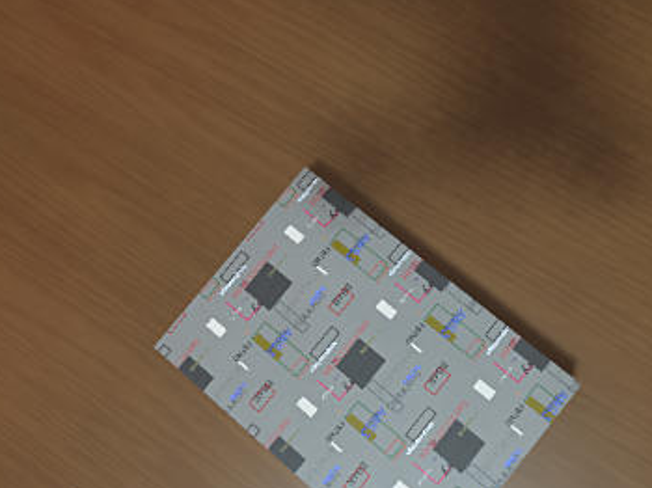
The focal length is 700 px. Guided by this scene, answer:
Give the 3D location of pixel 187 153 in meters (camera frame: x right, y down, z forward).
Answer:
(-0.088, -0.058, 0.460)

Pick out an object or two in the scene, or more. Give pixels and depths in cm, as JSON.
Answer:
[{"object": "book", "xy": [367, 373], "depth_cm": 38.1}]

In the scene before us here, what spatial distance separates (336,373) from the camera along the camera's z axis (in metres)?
0.39

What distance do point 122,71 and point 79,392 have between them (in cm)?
20.9

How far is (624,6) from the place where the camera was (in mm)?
424

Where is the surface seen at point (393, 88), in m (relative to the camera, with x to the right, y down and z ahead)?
(0.044, -0.098, 0.442)

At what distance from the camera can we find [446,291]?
38.1 centimetres

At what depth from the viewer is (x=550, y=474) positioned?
38.1 centimetres

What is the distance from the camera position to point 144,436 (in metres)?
0.43

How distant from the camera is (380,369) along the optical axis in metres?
0.38

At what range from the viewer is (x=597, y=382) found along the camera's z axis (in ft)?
1.26

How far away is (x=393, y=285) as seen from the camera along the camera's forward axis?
1.272ft
